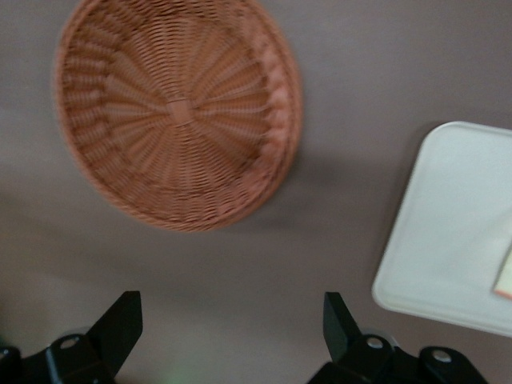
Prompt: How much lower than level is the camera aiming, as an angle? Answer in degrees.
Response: 72°.

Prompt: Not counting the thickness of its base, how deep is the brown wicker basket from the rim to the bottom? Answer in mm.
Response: 48 mm.

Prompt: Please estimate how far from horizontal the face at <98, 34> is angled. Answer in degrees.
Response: 58°.

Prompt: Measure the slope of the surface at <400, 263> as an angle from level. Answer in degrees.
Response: 0°.

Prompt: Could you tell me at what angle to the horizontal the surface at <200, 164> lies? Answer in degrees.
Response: 4°.

